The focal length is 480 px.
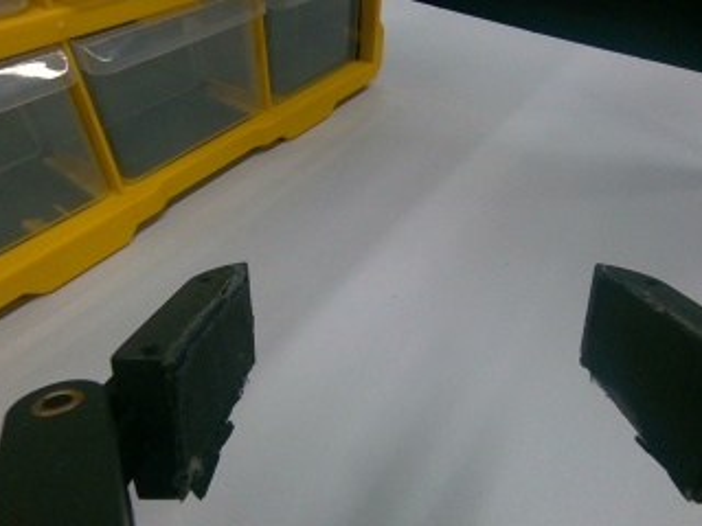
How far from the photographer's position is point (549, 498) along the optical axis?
18.8 centimetres

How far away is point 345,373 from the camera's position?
22.7cm

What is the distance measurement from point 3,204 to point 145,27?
0.11 m

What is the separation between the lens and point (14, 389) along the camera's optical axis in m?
0.22

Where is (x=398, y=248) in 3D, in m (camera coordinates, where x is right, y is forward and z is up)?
(0.029, 0.287, 0.009)

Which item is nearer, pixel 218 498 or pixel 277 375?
pixel 218 498

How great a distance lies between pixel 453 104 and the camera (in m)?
0.42

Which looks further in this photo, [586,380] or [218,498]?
[586,380]

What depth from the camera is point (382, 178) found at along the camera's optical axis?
13.24 inches

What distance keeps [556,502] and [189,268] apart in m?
0.21

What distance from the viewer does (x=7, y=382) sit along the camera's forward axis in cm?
22.0

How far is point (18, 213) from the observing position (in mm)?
242

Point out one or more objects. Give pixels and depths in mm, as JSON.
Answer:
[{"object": "box", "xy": [53, 257], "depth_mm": 252}]

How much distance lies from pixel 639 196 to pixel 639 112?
0.14m

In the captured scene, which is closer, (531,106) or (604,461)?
(604,461)

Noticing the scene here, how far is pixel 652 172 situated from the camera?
354 mm

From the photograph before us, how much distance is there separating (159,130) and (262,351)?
146 mm

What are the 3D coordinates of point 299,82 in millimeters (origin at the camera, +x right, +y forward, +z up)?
(-39, 365, 138)
